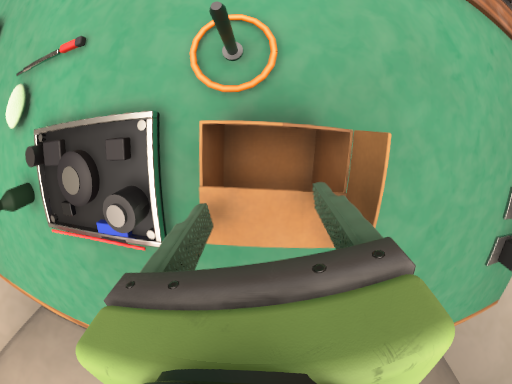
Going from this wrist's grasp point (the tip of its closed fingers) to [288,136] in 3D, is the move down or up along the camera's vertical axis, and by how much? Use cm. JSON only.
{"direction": "up", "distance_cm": 9.3}

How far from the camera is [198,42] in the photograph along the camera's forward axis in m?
0.265

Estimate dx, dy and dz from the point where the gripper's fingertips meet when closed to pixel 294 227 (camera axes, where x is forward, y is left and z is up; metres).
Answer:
(0.022, -0.033, -0.022)

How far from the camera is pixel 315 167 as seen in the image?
1.008 feet

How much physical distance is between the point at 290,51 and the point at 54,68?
475 mm

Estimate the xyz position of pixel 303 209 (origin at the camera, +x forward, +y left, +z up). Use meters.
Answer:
(0.202, -0.045, -0.016)

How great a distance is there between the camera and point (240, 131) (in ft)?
1.009

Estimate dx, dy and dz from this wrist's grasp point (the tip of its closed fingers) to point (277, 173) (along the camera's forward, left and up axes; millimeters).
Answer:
(139, -28, 40)

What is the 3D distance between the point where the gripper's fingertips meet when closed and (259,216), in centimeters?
2.2

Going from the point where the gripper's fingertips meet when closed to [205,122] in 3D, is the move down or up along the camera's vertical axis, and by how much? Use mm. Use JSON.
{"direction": "up", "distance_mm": 73}

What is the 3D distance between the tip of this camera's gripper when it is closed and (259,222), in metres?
0.027

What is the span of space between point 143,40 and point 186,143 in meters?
0.197

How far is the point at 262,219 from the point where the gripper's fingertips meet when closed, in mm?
24

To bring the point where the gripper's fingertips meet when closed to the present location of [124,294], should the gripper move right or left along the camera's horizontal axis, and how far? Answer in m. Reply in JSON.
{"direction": "left", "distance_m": 0.054}

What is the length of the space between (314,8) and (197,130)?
0.271 meters

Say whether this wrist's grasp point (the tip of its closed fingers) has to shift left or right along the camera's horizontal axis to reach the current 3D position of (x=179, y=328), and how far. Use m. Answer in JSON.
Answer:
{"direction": "left", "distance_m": 0.025}

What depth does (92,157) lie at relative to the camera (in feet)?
1.022

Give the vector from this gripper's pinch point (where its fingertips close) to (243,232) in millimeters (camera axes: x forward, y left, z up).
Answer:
(24, 16, -27)

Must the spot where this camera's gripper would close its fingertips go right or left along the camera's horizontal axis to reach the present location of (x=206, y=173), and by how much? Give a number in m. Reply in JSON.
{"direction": "left", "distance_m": 0.053}

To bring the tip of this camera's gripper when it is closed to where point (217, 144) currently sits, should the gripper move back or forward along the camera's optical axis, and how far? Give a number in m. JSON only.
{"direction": "forward", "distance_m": 0.076}
